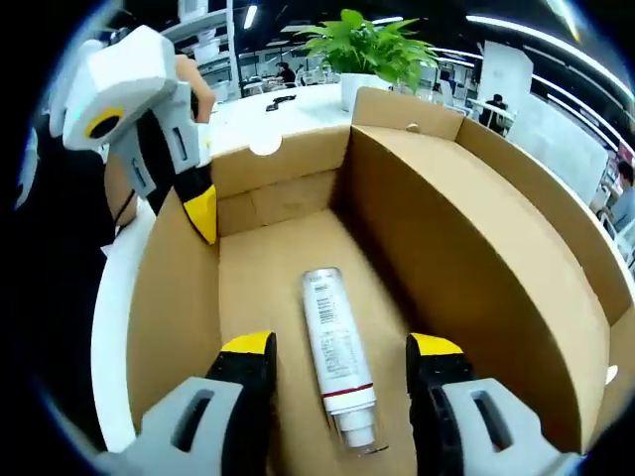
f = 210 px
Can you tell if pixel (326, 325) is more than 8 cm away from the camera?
yes
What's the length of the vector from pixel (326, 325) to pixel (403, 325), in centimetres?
Just about 6.6 cm.
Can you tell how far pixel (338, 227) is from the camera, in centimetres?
The camera is 20.8 cm from pixel (338, 227).
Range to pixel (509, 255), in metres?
About 0.073 m.
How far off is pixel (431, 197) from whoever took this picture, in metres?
Close to 0.111 m.
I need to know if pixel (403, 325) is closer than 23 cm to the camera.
yes
